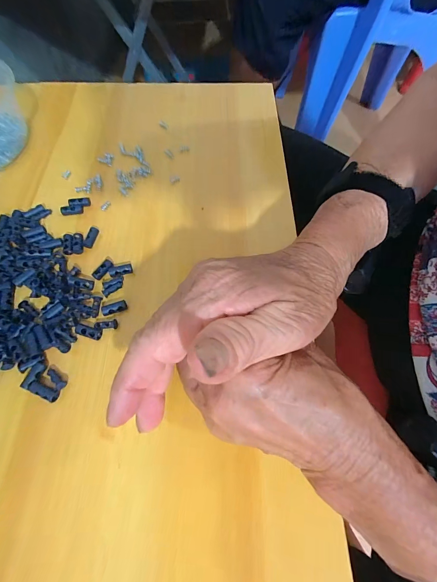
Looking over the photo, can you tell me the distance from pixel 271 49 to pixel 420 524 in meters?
0.87

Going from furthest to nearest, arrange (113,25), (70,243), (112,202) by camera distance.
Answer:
(113,25) → (112,202) → (70,243)

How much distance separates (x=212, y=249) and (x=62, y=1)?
0.77m

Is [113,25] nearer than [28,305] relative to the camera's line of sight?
No

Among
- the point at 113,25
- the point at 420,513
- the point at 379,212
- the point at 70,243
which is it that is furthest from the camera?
the point at 113,25

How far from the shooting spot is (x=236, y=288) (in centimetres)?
12.5

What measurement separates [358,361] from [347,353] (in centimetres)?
1.4

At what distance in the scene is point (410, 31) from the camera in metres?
0.61

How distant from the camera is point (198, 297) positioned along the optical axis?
12.6 cm

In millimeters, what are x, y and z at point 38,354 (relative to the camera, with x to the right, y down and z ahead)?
(-126, 45, 193)

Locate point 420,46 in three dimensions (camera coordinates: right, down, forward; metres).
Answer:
(0.479, -0.582, 0.654)

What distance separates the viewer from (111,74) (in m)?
0.79

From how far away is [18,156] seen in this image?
0.907ft

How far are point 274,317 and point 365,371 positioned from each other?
24.1 cm

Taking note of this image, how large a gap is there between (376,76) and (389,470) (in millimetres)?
1264

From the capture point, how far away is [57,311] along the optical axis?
208mm

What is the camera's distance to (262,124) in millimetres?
315

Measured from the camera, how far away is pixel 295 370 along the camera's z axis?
0.14 meters

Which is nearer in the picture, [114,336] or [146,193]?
[114,336]

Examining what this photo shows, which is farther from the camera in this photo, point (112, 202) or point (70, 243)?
point (112, 202)

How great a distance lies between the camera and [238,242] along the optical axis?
24.7 centimetres

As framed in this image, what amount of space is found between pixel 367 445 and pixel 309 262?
9.6 centimetres

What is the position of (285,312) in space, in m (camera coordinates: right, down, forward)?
(0.031, 0.010, 0.125)
